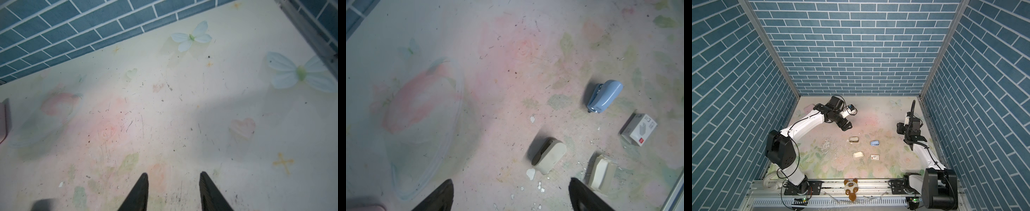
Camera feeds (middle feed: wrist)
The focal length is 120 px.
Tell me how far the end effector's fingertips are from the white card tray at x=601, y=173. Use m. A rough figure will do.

Roughly 0.24 meters.

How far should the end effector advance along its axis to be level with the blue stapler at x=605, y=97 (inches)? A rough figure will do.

Around 6 inches to go.

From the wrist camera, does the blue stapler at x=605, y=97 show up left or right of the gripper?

I'd say right.

